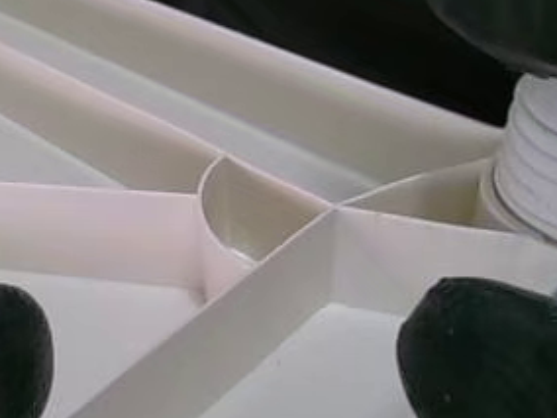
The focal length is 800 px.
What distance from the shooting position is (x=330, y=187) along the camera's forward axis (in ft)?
0.80

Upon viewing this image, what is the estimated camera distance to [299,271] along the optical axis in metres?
0.19

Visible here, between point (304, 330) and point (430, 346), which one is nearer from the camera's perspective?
point (430, 346)

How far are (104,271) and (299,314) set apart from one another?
0.191 ft

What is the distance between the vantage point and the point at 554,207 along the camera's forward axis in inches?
7.33

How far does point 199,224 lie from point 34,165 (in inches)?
2.96

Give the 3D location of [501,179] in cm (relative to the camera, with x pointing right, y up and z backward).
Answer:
(5.1, 0.6, -19.7)

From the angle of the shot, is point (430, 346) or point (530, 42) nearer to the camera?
point (430, 346)

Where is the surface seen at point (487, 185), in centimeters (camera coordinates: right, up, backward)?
(4.9, 0.5, -20.1)

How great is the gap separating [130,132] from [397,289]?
0.10 meters

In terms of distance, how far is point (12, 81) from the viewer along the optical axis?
27.2 centimetres

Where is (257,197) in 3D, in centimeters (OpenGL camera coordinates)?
(-0.6, 0.3, -21.4)

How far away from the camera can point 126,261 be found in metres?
0.21

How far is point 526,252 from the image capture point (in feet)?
0.62

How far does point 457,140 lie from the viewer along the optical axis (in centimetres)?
22.4

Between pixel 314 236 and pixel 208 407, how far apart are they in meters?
0.05

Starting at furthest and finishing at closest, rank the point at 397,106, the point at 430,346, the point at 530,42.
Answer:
1. the point at 397,106
2. the point at 530,42
3. the point at 430,346

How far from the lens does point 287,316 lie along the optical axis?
18.4cm

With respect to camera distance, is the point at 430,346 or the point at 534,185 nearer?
the point at 430,346

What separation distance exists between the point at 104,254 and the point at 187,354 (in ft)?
0.19

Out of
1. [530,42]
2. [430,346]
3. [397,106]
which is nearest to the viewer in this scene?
[430,346]

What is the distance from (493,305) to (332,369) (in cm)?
8.6

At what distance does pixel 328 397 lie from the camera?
0.17 metres
